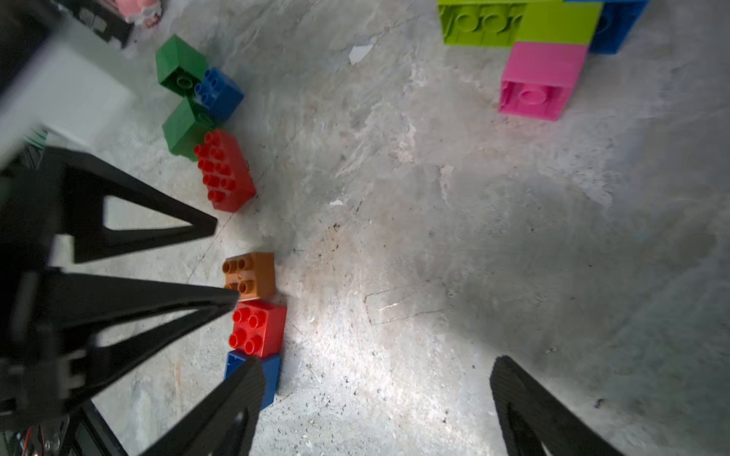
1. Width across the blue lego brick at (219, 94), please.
1.5 inches
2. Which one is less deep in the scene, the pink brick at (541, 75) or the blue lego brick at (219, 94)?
the pink brick
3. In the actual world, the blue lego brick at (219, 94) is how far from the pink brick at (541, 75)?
10.0 inches
